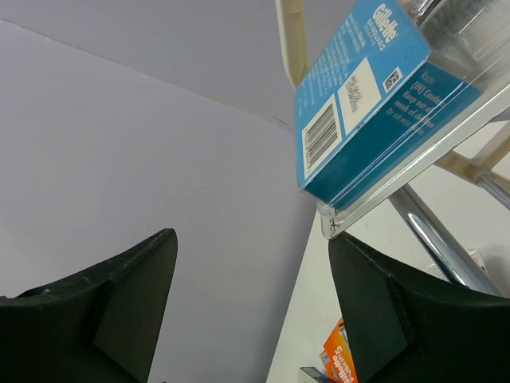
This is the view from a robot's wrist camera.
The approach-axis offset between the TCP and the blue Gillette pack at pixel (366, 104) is 1.0 centimeters.
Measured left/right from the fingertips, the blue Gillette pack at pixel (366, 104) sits 4.2 centimeters right.
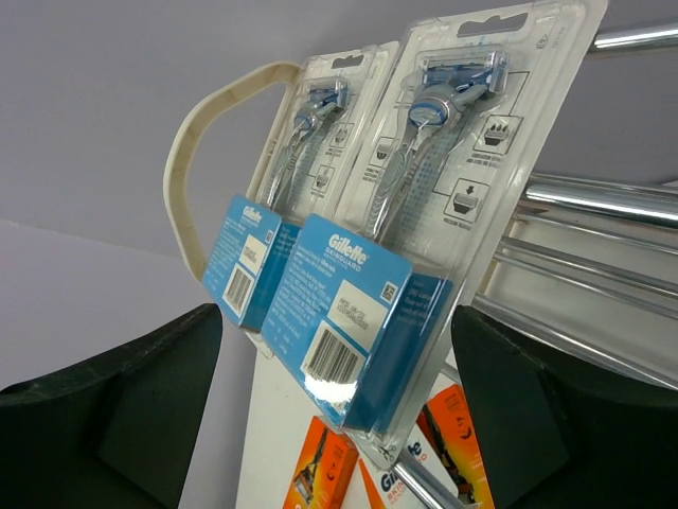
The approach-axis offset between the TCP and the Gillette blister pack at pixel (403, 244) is 3.7 centimeters.
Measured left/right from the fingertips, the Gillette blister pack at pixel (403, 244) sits 3.2 centimeters right.
